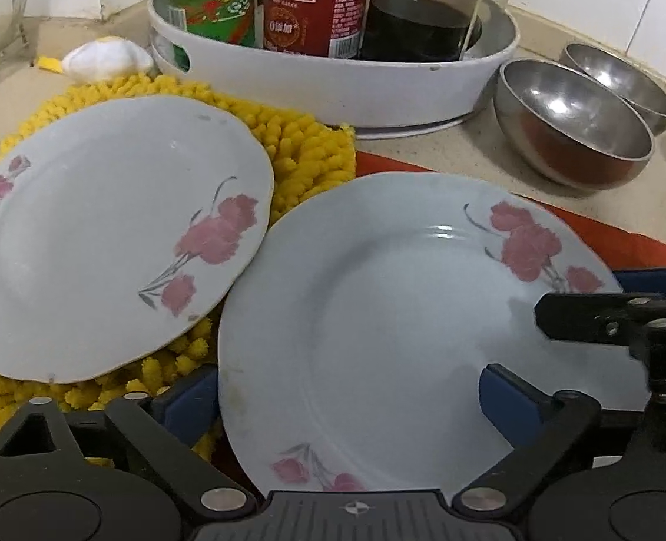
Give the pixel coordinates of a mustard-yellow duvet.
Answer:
I can't find the mustard-yellow duvet in this picture.
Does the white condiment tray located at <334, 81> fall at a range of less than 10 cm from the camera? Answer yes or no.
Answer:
no
